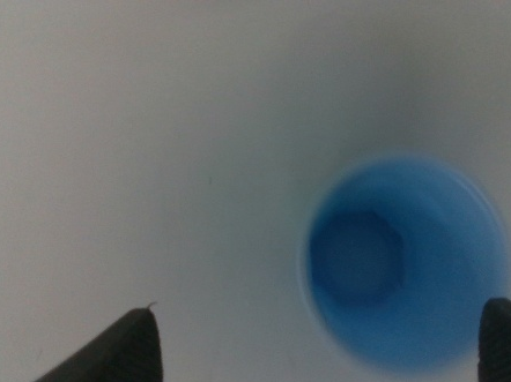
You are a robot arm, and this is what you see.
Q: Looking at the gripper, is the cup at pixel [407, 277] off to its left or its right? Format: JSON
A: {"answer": "right"}
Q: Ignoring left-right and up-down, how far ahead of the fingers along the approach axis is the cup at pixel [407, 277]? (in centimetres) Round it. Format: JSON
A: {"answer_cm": 11}
